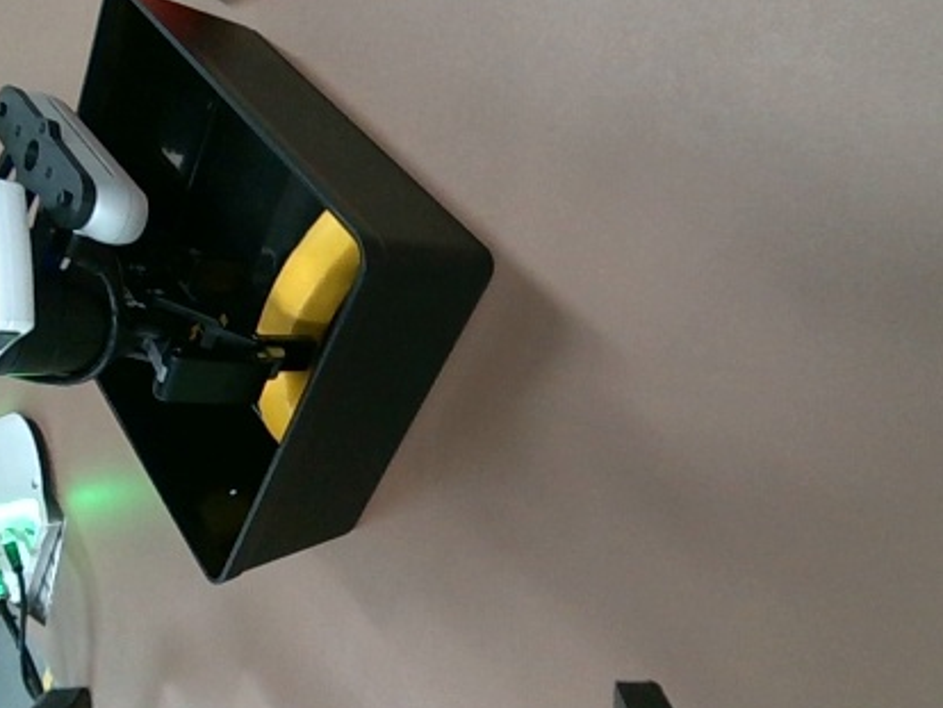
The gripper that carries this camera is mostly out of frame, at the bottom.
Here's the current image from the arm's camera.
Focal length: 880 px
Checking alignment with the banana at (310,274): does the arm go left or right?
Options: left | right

left

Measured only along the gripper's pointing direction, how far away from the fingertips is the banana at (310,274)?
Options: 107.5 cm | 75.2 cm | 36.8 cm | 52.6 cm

36.8 cm

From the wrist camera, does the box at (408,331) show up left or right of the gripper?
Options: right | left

right

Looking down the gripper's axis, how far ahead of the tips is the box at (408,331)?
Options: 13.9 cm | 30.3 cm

30.3 cm

